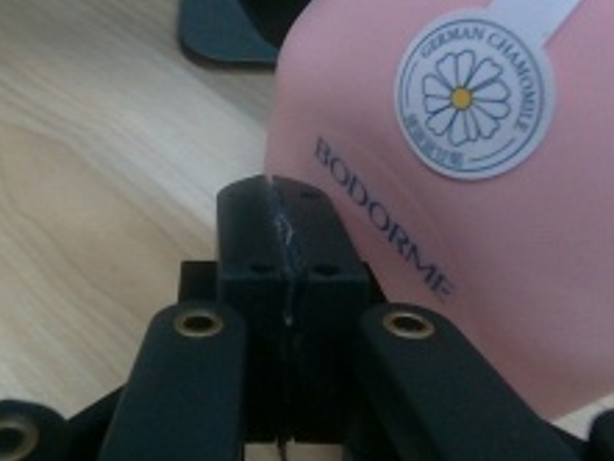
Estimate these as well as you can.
Question: what is distance between the point at (148, 95) and the point at (579, 129)
[centimetres]
Answer: 13.0 centimeters.

Question: Seen from the camera, which is farther off, the point at (29, 204) or the point at (251, 79)?
Answer: The point at (251, 79).

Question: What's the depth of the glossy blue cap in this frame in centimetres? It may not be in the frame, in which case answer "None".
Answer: None

Question: Where in the image do you see a daisy sticker, and how far from the camera (in centimetres)? It may not be in the frame, in which case answer "None".
Answer: (470, 93), 7.7 centimeters

